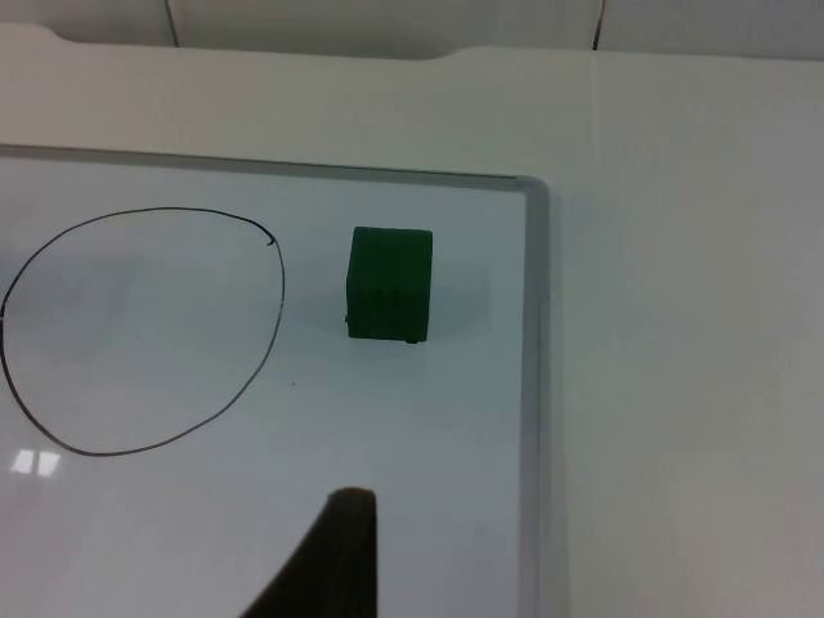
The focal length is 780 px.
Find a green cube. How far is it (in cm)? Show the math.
Pixel: (390, 260)
Opposite edges: (385, 339), (391, 230)
Span in the image = sqrt((391 - 385)**2 + (339 - 230)**2) = 109 px
Physical span ~ 6.7 cm
Depth = focal length * physical span / span in the image = 780 * 6.7 / 109 = 47.9 cm
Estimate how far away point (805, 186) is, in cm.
59.2
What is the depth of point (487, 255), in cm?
53.9
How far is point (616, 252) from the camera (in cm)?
54.3
